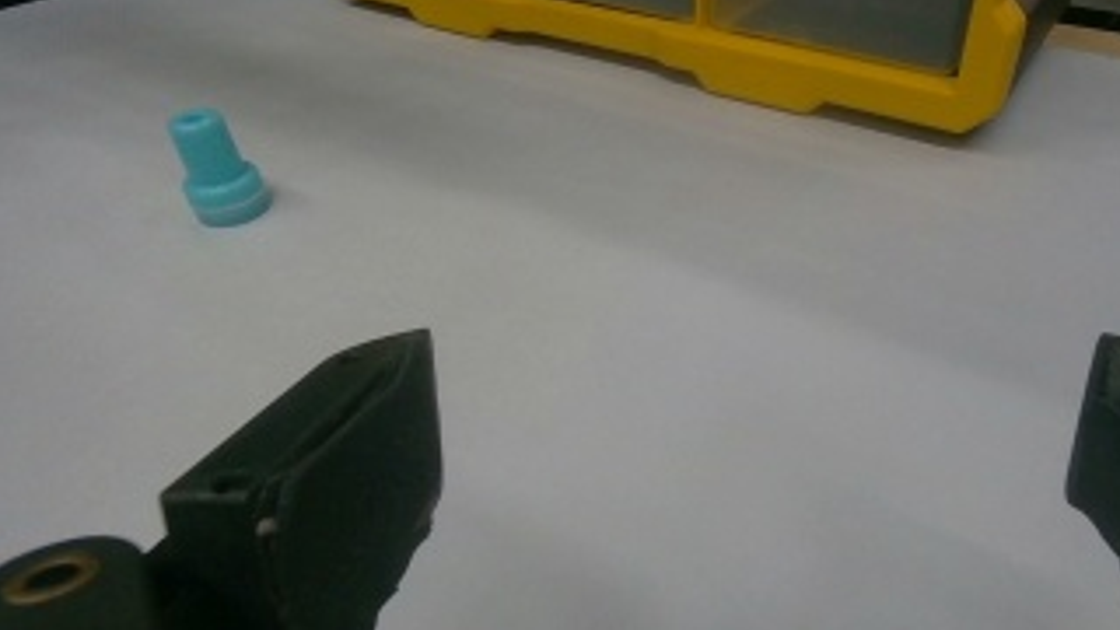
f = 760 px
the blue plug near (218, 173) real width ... 25 mm
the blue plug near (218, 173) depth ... 268 mm
